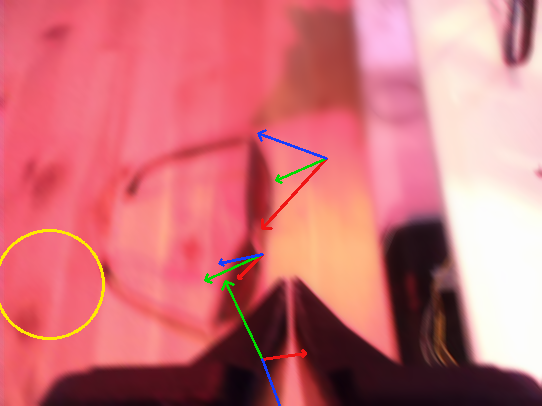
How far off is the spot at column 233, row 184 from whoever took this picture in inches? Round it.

13

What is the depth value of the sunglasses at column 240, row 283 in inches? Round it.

12

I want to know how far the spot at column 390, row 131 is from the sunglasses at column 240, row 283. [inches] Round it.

7

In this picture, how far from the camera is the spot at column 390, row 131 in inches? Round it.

13

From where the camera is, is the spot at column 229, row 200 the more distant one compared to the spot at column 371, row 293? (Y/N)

Y

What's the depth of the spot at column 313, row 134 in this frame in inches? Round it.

13

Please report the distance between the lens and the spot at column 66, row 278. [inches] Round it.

13

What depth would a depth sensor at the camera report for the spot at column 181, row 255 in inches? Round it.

12

